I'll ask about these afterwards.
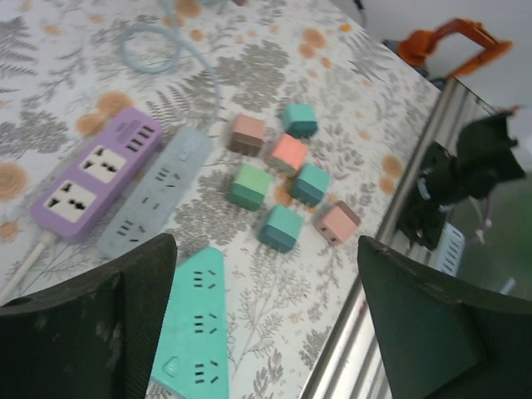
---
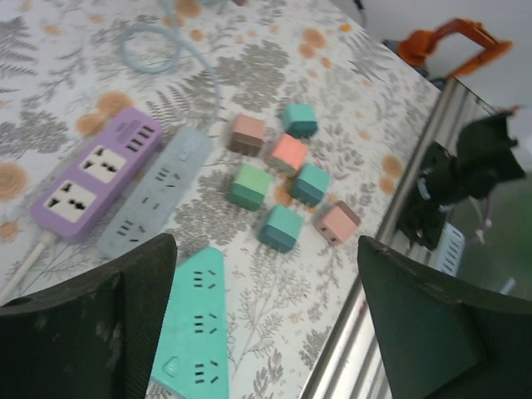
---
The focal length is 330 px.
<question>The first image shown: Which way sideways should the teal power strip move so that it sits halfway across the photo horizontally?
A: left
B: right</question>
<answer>B</answer>
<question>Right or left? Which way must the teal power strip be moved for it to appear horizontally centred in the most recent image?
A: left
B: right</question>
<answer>B</answer>
